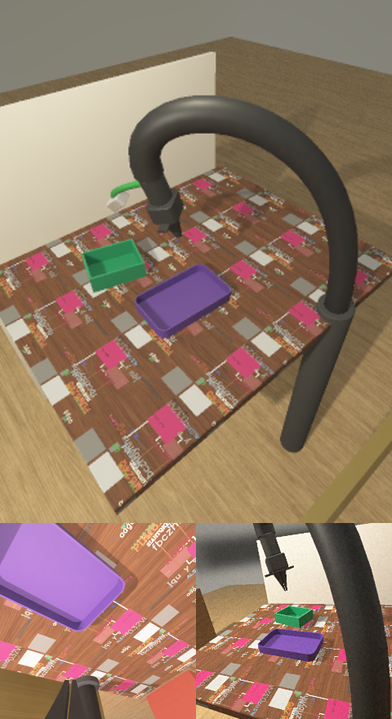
**What is the distance between the camera and the tray near (44,572) in cm? Tell me briefly.**
That's 27.5 cm.

**Can you measure point (107,624) to the tray near (44,572) in cm? Tell me briefly.**
Just about 18.1 cm.

**What distance separates point (75,576) from point (31,604) in cm? Tell me briefly.**
Roughly 9.3 cm.

**How far is point (70,651) from point (177,608) in cm? Tell me briefly.**
It comes to 27.3 cm.

**Distance of point (31,604) from the lens in cm? Tell me briefly.**
It's roughly 29.3 cm from the lens.

**Estimate depth: point (70,651). Measure in cm. Tell me briefly.**
It's about 41.9 cm away.

**How much distance separates the camera from point (3,591) in cm? Tell me briefly.**
Estimated at 26.3 cm.

**What's the as-the-crow-flies distance from point (19,579) to point (3,591) in cm? Tell me briefly.**
Around 3.3 cm, point to point.

